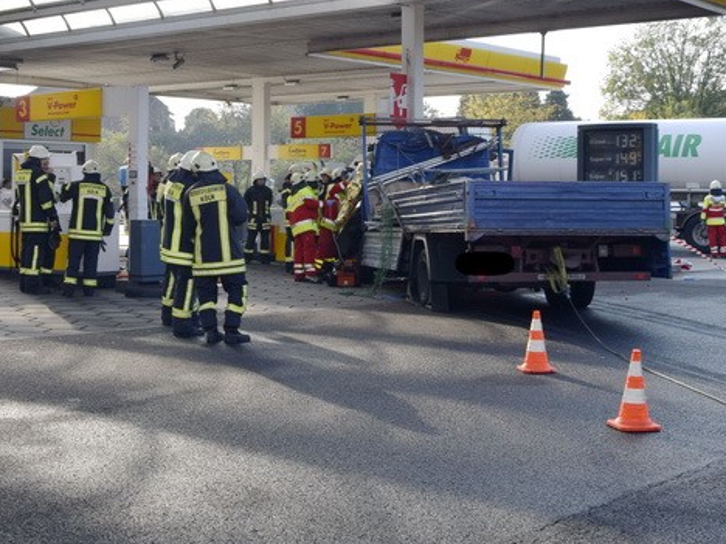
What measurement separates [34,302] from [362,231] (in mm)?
4997

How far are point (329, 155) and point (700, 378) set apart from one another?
21.4 metres

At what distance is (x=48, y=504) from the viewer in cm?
539

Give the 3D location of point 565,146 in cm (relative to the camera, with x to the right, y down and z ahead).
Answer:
(493, -312, 2895)

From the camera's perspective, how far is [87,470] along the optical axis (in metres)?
6.02

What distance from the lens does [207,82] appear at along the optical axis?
30176 millimetres

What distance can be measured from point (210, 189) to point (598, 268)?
4632 mm

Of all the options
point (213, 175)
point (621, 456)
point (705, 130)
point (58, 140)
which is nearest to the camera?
point (621, 456)

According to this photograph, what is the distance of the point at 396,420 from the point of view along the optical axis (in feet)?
24.9

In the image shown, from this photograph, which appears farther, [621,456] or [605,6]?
[605,6]

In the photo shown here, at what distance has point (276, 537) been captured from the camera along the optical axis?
5.09m

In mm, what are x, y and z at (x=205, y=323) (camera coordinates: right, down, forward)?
(-1469, 480, 10603)

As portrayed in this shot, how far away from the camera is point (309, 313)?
13381 mm

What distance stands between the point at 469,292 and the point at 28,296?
6.03 m

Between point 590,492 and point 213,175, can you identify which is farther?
point 213,175

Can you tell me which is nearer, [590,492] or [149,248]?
[590,492]

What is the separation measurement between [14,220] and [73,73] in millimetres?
12907

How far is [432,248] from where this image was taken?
13544 mm

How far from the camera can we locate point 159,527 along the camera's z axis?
5139mm

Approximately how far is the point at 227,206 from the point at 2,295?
17.1 feet

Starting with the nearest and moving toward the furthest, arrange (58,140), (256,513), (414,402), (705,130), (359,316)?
(256,513)
(414,402)
(359,316)
(58,140)
(705,130)

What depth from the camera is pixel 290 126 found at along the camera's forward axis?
2646 centimetres

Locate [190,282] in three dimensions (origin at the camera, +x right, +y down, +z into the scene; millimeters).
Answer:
(-1698, 109, 11128)
